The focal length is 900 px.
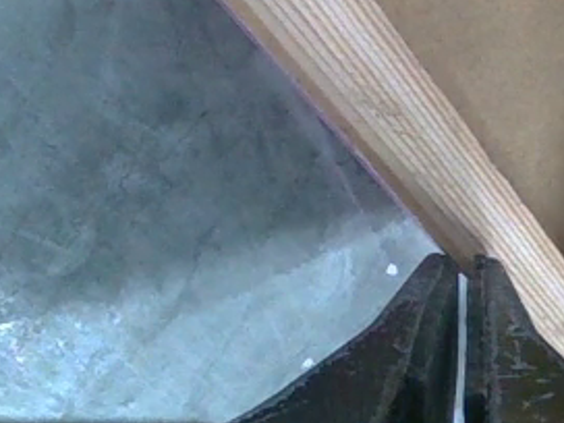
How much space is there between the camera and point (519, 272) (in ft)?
0.494

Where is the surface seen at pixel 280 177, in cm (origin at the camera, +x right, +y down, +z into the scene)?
(0.1, -0.6, 15.1)

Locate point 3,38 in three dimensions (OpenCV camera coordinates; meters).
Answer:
(-0.035, -0.023, 0.128)

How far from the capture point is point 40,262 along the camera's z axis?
144 millimetres

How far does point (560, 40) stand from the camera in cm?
14.3

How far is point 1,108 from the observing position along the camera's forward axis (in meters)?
0.132

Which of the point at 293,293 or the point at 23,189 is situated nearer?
the point at 23,189

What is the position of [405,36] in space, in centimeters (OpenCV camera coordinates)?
(1.9, -2.6, 13.4)

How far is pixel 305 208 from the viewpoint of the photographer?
155 mm

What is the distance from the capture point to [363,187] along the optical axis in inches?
6.19

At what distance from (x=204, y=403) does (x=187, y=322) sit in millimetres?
18

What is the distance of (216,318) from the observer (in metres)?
0.159

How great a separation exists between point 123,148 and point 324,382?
2.37 inches

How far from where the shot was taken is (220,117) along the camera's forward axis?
0.468 ft

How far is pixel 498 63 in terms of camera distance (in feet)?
0.463

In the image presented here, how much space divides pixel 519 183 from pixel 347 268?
0.113 ft

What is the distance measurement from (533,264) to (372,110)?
1.79 inches

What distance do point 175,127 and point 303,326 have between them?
4.6 centimetres

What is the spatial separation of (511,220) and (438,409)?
0.164 feet

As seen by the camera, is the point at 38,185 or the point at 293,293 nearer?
the point at 38,185
